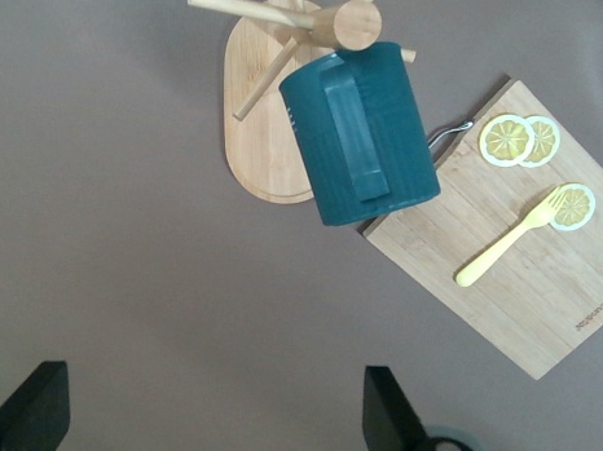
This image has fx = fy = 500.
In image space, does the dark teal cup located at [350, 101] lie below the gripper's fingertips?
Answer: No.
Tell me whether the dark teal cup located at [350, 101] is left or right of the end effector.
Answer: Easy: right.
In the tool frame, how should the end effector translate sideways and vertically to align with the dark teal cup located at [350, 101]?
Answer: The gripper should go 0.065m right and 0.108m up.
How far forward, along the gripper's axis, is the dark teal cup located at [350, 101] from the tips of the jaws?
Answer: 0.118m more.
